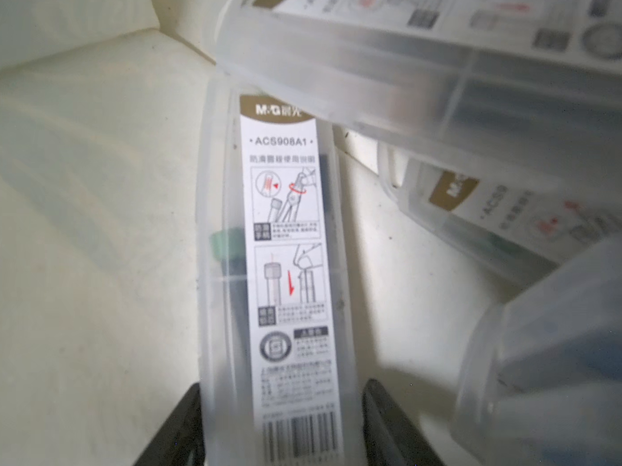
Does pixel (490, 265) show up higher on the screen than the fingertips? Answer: Yes.
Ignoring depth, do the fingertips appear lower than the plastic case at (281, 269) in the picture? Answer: Yes.
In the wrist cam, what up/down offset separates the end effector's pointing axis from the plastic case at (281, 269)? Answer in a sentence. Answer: The gripper's vertical error to the plastic case at (281, 269), expressed in its own frame, is 3.0 cm up.
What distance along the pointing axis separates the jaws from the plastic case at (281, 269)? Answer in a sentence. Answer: The approach depth from the fingertips to the plastic case at (281, 269) is about 2.0 cm.
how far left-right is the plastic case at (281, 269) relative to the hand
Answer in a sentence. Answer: With respect to the gripper tips, the lateral displacement of the plastic case at (281, 269) is 0.1 cm to the right.
